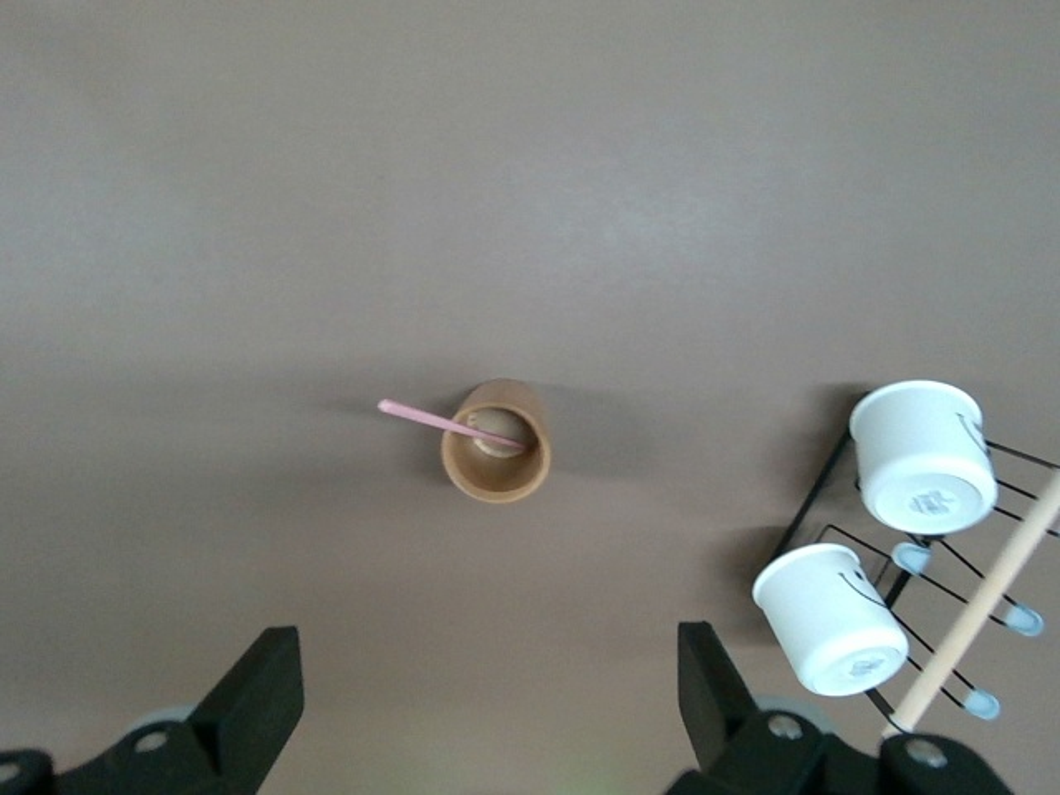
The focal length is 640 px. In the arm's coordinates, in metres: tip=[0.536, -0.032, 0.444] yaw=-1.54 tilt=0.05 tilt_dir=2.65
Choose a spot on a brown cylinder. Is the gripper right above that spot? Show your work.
Brown cylinder: pixel (491, 472)
Where the gripper would land: (529, 390)
Gap right in the picture ≈ -0.033 m
Gap up in the picture ≈ -0.065 m
Picture right, in the arm's axes = (cos(yaw), sin(yaw)) = (cos(-1.54), sin(-1.54)) = (0.031, -1.000)
Picture up, in the arm's axes = (-sin(yaw), cos(yaw)) = (1.000, 0.031)
Move = gap right × picture right + gap up × picture up = -0.033 × (0.031, -1.000) + (-0.065) × (1.000, 0.031) = (-0.066, 0.031) m
Goal = tip + move = (0.536, -0.032) + (-0.066, 0.031) = (0.470, -0.001) m
Distance to move = √((-0.066)² + 0.031²) = 0.073 m
Lined up (within 0.02 m)? 0.073 ≥ 0.02, so no
